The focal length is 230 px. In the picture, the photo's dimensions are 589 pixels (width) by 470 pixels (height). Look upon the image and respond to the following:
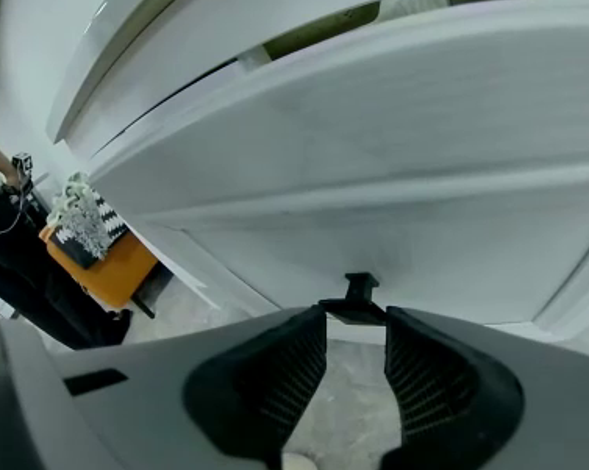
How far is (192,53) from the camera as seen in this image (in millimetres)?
214

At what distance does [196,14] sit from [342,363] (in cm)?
72.2

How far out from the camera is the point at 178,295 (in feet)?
3.554

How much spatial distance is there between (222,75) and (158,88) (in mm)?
117

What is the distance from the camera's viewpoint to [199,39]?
0.198 metres

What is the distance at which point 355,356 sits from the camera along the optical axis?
0.582 metres

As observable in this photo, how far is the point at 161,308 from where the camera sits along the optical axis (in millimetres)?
1104

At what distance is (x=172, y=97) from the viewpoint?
272mm

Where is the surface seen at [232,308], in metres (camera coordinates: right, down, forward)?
(-0.235, 0.271, 0.904)

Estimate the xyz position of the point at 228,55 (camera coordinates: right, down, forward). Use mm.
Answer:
(-77, -174, 201)

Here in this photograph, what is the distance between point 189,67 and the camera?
229mm

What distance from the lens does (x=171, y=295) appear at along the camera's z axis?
1110mm

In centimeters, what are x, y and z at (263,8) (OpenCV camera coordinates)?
(-4.1, -19.1, 15.3)

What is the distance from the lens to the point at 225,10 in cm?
16.5
